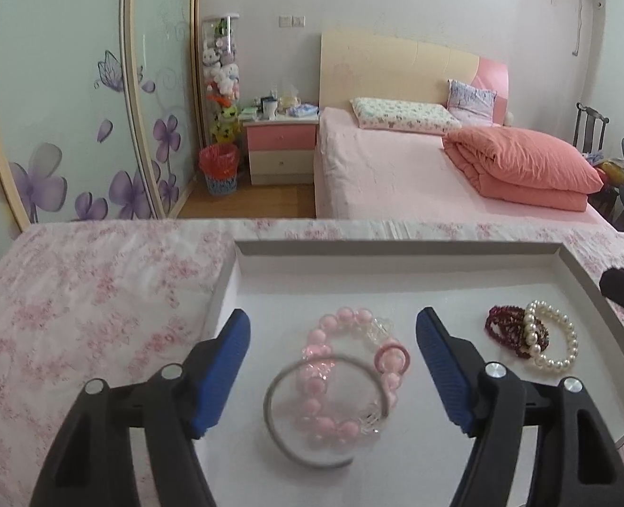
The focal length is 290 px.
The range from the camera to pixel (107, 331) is 0.187 meters.
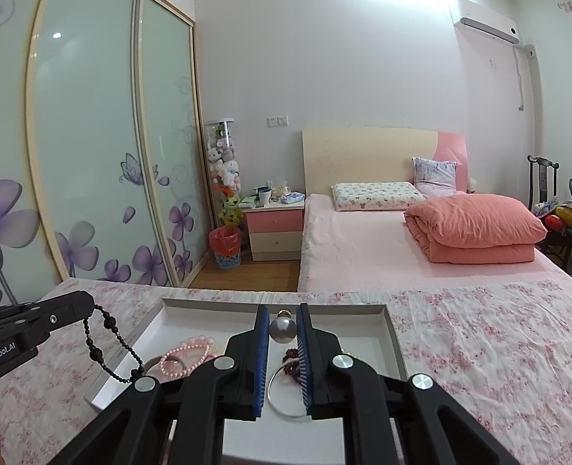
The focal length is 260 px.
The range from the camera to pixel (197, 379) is 0.067 meters.
